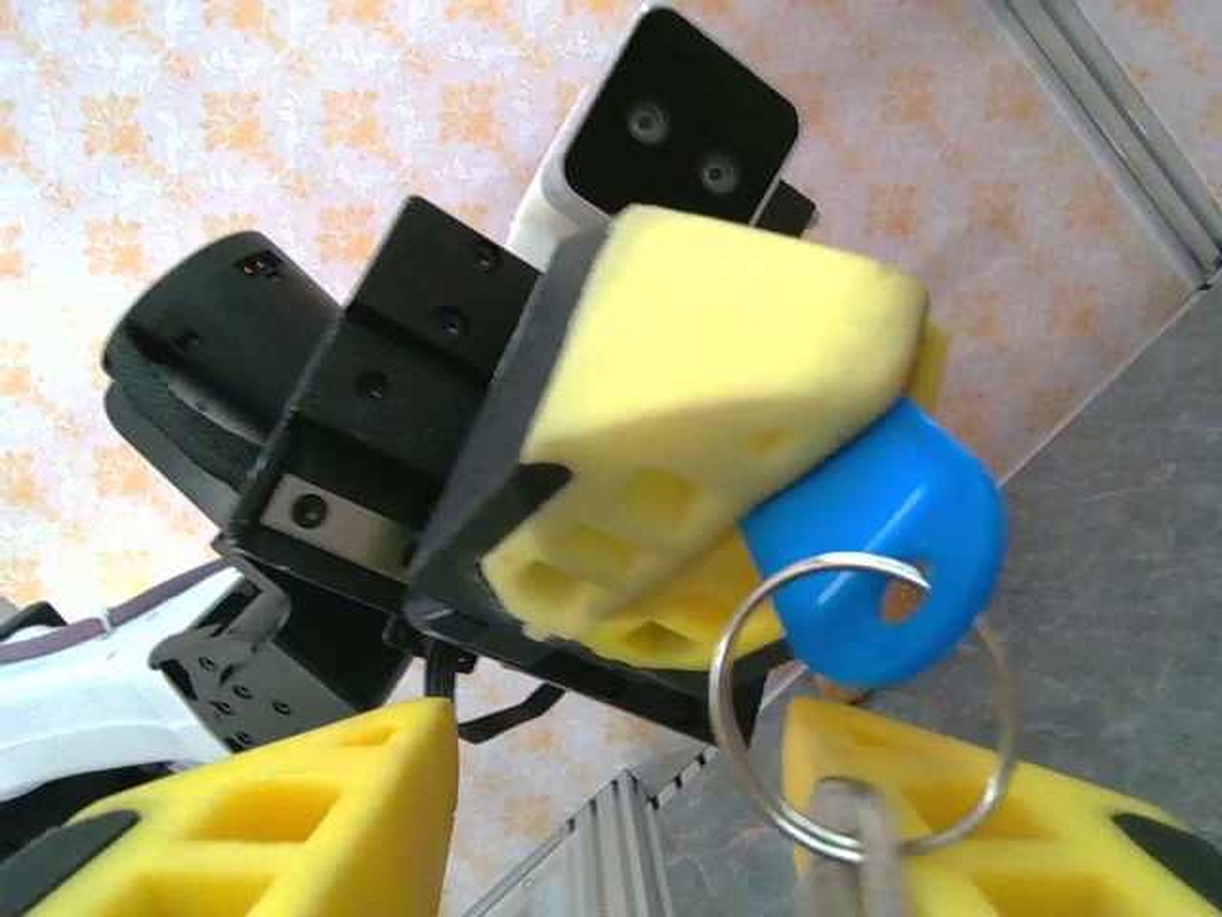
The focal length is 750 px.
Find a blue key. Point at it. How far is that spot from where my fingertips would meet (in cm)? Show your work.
Where the fingertips would meet: at (621, 733), depth: about 9.3 cm
Blue key: at (905, 495), depth: about 6.1 cm
Ahead = object depth - fingertip depth = 6.1 - 9.3 = -3.2 cm
Right of the fingertips: about 2.3 cm
Down from the fingertips: about -3.2 cm
Total distance = sqrt(ahead^2 + right^2 + down^2) = sqrt((-3.2)^2 + 2.3^2 + (-3.2)^2) = 5.1 cm
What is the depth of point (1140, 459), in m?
0.524
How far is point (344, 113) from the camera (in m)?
0.606
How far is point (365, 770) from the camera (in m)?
0.072
